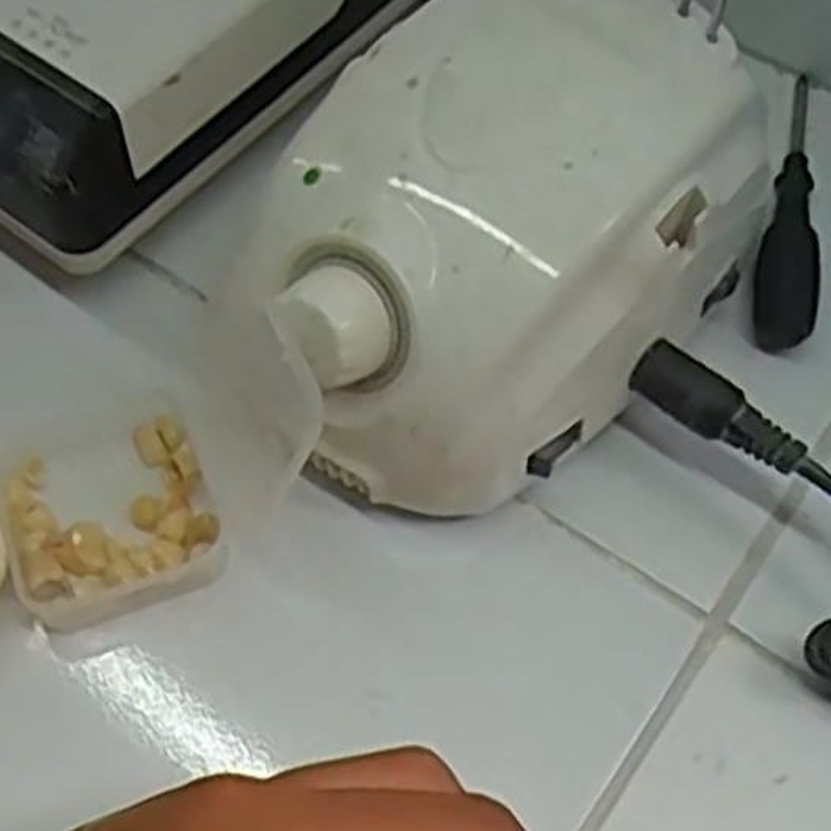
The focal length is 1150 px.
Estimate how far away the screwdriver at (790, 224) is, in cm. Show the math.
Edges: (798, 74), (798, 345)
Real size across the view ≈ 8.4 cm
Apparent size = 345 - 74 = 271 px
Depth = focal length * real size / apparent size = 1150 * 8.4 / 271 = 35.6 cm
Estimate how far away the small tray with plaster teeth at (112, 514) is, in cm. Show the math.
Edges: (7, 558), (207, 489)
Real size across the view ≈ 5.7 cm
Apparent size = sqrt((207 - 7)^2 + (558 - 489)^2) = 212 px
Depth = focal length * real size / apparent size = 1150 * 5.7 / 212 = 30.9 cm
